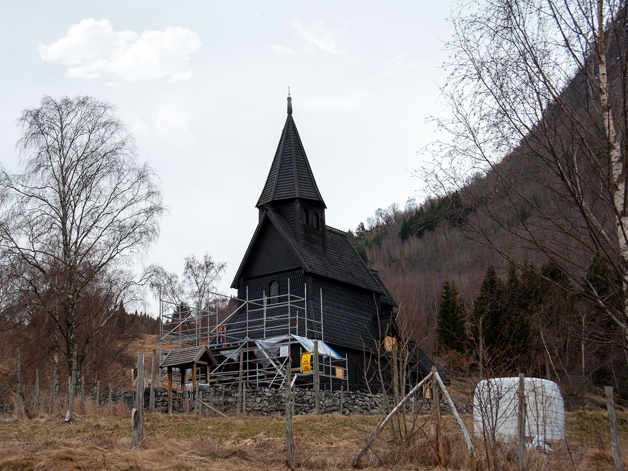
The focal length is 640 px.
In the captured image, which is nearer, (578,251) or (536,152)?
(536,152)

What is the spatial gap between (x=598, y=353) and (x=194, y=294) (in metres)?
31.5

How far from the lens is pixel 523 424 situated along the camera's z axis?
9342mm

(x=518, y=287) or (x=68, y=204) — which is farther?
(x=68, y=204)

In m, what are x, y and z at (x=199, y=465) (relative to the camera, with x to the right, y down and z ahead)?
(-1.90, 3.82, 10.54)

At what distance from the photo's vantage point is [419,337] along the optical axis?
5751 cm

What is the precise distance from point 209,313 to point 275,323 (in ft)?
10.3

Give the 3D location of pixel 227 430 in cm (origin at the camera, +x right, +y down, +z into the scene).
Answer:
(-218, 493, 1604)

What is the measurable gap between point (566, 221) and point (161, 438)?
9514 mm

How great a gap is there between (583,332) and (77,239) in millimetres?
20543

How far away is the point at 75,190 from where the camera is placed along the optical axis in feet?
87.2

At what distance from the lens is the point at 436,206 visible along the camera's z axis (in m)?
12.9

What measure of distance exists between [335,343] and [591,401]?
10286 millimetres

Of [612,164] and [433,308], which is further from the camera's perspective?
[433,308]

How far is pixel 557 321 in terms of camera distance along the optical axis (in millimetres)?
15161

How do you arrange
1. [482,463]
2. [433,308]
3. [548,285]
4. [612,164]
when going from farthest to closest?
[433,308]
[548,285]
[612,164]
[482,463]

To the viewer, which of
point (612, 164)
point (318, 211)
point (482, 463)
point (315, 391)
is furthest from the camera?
point (318, 211)

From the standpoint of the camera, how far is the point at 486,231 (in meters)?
12.9

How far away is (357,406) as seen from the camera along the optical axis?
24062mm

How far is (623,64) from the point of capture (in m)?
11.1

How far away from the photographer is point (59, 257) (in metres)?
26.4

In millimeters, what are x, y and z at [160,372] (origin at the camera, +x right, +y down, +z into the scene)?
(-7014, 6268, 28996)

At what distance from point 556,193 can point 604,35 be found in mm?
3101
